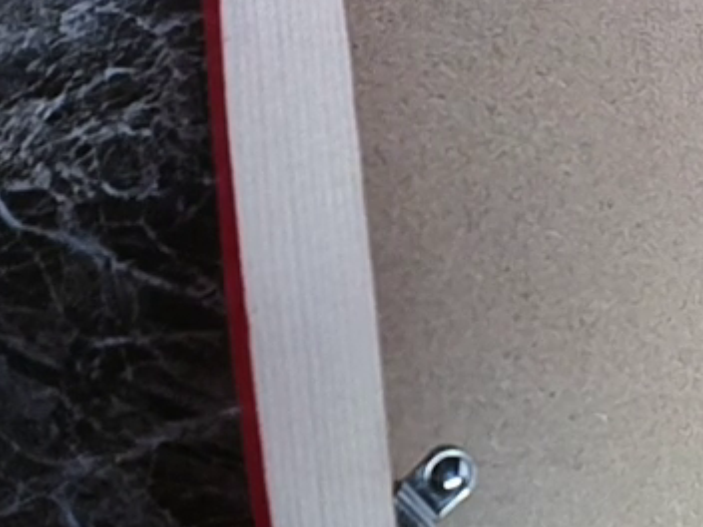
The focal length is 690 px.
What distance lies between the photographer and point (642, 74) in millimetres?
113

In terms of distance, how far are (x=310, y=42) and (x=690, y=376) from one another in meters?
0.085

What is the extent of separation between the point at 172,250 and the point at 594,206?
0.222 ft

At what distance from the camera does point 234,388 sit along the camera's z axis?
94 mm

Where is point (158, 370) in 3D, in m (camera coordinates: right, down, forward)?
(-0.027, 0.015, 0.091)

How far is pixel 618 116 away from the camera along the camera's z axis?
112mm

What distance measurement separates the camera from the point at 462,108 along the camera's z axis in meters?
0.106

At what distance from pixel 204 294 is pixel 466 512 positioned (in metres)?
0.052

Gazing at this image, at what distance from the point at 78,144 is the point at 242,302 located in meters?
0.032

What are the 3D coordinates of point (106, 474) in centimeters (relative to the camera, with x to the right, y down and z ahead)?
(-3.4, 2.9, 8.9)

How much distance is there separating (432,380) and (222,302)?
0.110ft

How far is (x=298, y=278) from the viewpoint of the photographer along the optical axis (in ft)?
0.292

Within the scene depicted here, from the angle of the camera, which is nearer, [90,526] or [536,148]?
[90,526]

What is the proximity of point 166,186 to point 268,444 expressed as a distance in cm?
3.8

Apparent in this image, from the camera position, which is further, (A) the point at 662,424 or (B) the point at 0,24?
(A) the point at 662,424

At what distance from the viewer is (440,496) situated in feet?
0.330

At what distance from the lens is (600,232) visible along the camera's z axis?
0.109 meters

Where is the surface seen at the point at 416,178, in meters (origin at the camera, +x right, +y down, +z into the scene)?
(0.010, -0.013, 0.103)

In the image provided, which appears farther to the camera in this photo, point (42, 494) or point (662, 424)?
point (662, 424)

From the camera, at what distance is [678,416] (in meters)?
0.110

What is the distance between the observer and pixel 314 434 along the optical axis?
3.43 inches
